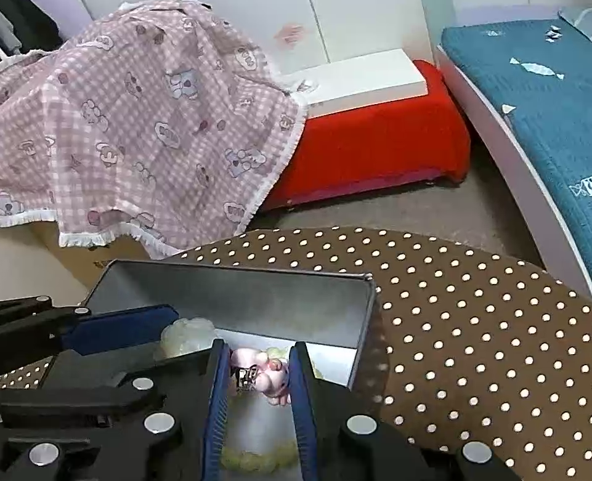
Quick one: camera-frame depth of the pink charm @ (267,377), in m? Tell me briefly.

Around 0.129 m.

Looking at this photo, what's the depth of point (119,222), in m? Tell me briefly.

Somewhere near 0.720 m.

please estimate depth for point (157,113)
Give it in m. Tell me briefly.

Roughly 0.821 m.

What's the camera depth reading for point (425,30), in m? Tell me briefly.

The camera is 1.135 m from point (425,30).

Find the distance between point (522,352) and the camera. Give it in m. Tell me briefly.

Point (522,352) sits about 0.160 m away.

